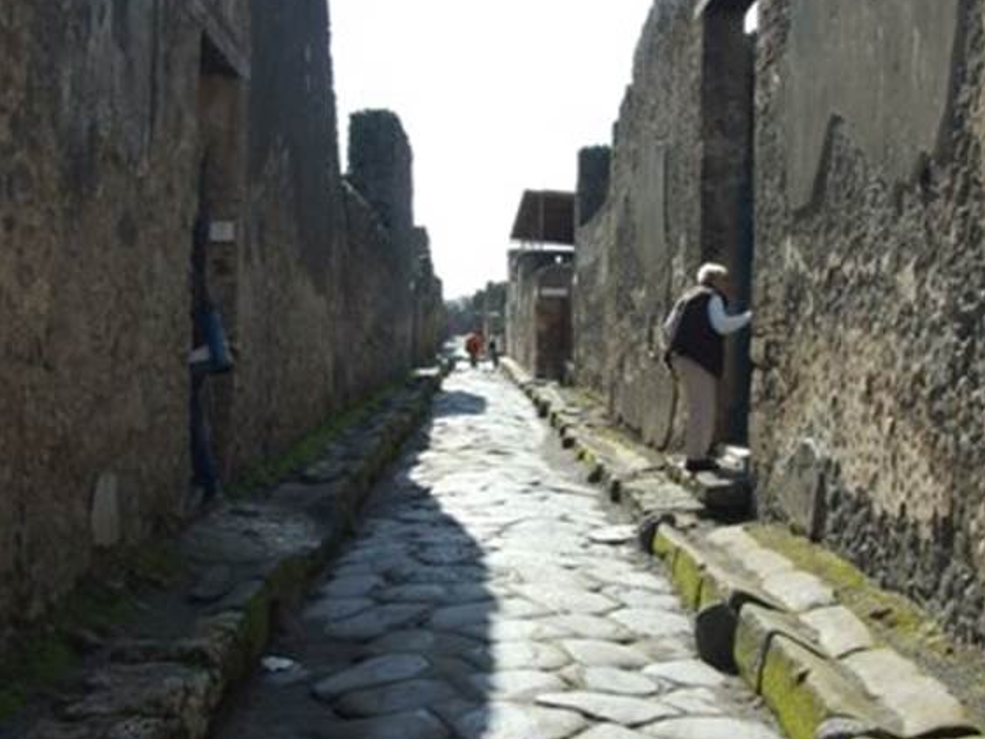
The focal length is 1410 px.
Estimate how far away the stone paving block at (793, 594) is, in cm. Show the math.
Opposite edges: (771, 597), (830, 587)
Actual span ~ 19.2 cm
Span in pixels = sqrt((830 - 771)**2 + (597 - 587)**2) = 60 px
Depth = focal length * actual span / span in pixels = 1410 * 19.2 / 60 = 451.2 cm
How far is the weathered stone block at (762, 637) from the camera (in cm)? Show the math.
Opposite edges: (754, 603), (754, 690)
Actual span ~ 25.2 cm
Span in pixels = 690 - 603 = 87 px
Depth = focal length * actual span / span in pixels = 1410 * 25.2 / 87 = 408.4 cm
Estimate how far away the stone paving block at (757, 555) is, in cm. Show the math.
Opposite edges: (715, 528), (782, 575)
Actual span ~ 30.9 cm
Span in pixels = sqrt((782 - 715)**2 + (575 - 528)**2) = 82 px
Depth = focal length * actual span / span in pixels = 1410 * 30.9 / 82 = 531.3 cm
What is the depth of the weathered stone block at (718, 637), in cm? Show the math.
Opposite edges: (722, 601), (717, 670)
Actual span ~ 21.4 cm
Span in pixels = sqrt((722 - 717)**2 + (670 - 601)**2) = 69 px
Depth = focal length * actual span / span in pixels = 1410 * 21.4 / 69 = 437.3 cm
